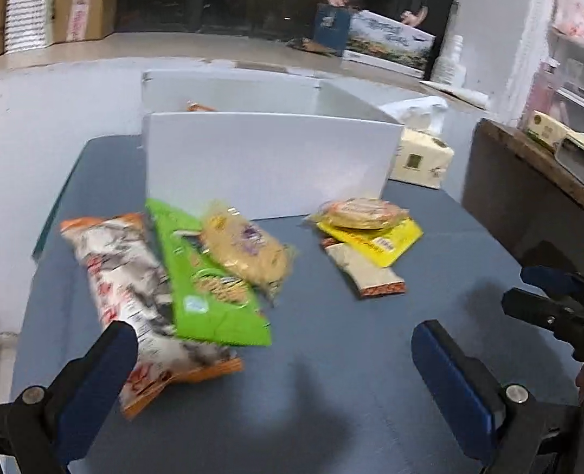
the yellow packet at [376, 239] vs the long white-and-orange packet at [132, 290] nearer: long white-and-orange packet
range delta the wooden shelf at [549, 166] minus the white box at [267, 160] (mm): 222
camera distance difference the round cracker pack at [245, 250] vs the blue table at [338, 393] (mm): 54
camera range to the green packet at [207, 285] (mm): 234
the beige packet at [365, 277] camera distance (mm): 296
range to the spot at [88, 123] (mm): 438
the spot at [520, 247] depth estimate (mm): 1193
